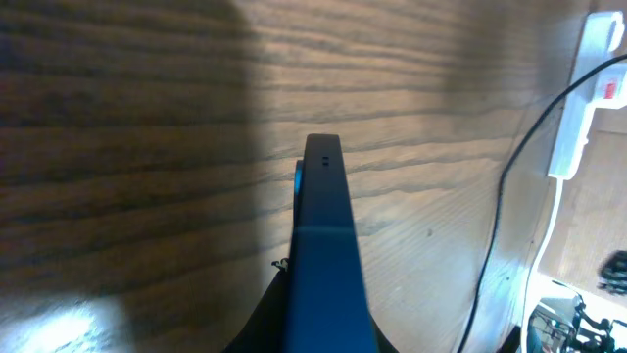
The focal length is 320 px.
### Where along the depth axis is the surface at 231,20, counting from the camera? A rough figure will do. Use a full sentence.
The camera is separated from the surface at 231,20 by 9 centimetres.

### Is the surface at 451,211 or the surface at 206,138 the nearer one? Use a full sentence.
The nearer to the camera, of the surface at 451,211 and the surface at 206,138, is the surface at 206,138.

### Estimate the distance from the camera to the surface at 428,61. A rough figure will do. Use a full sentence.
The z-distance from the camera to the surface at 428,61 is 17 centimetres.

### how far is it the surface at 32,23 to the surface at 451,211
A rough figure will do. Use a full sentence.
The estimated distance from the surface at 451,211 to the surface at 32,23 is 24 centimetres.

### camera to the surface at 221,248 distance pls
A rough figure will do. Use a full sentence.
The camera is separated from the surface at 221,248 by 11 centimetres.

### Report the depth value at the surface at 32,23. A rough figure will do. Use a full sentence.
Looking through the camera, the surface at 32,23 is about 6 centimetres away.

### depth from camera for the surface at 1,126
A rough figure will do. Use a full sentence.
The surface at 1,126 is at a depth of 6 centimetres.

